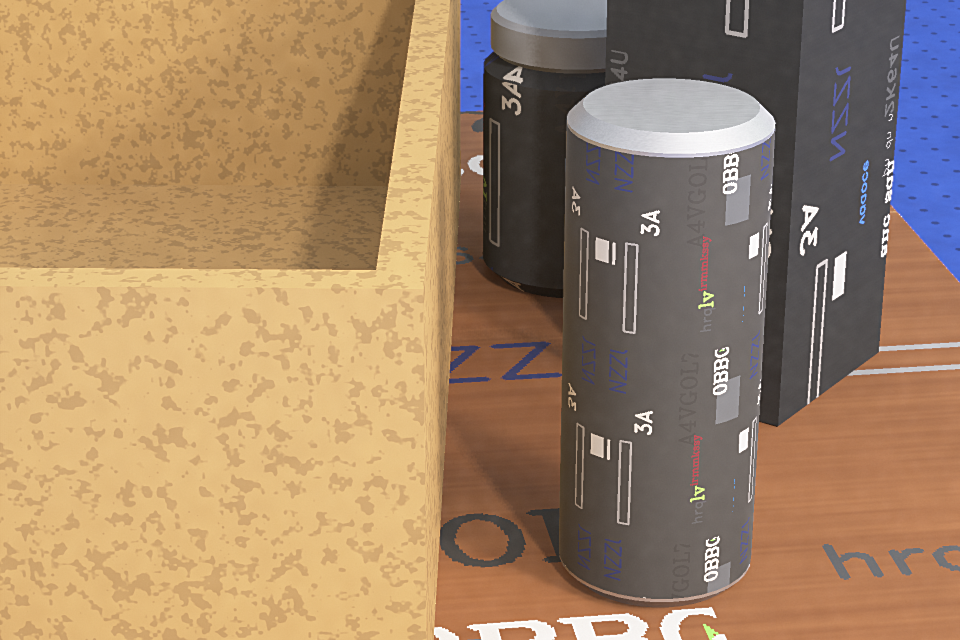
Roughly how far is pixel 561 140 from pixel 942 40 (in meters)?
3.153

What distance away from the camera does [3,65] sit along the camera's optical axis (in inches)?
34.89

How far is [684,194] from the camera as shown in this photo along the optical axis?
0.558 metres

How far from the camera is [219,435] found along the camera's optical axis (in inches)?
20.28

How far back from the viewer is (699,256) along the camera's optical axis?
565 mm

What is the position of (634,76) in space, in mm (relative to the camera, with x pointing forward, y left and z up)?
(698, -48, 75)

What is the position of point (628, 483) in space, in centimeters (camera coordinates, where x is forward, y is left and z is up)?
(59.1, -3.9, -4.3)

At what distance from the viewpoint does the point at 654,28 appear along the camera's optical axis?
2.258 ft

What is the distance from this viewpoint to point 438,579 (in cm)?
62.2

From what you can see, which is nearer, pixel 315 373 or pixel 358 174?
pixel 315 373

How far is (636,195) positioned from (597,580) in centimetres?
11.2

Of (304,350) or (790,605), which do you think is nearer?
(304,350)

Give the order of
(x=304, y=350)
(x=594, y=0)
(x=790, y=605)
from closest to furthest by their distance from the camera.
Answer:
(x=304, y=350) → (x=790, y=605) → (x=594, y=0)

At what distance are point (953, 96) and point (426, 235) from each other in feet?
10.194

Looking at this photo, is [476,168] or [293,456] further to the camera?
[476,168]

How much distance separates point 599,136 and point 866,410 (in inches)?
7.84

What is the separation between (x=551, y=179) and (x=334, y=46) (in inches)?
5.53

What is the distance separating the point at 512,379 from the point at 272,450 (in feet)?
0.767

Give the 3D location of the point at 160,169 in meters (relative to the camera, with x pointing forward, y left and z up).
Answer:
(0.902, 0.127, 0.060)

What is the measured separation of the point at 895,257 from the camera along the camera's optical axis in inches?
33.18

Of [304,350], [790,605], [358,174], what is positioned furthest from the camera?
[358,174]

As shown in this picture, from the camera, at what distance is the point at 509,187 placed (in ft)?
2.601

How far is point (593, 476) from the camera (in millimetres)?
597
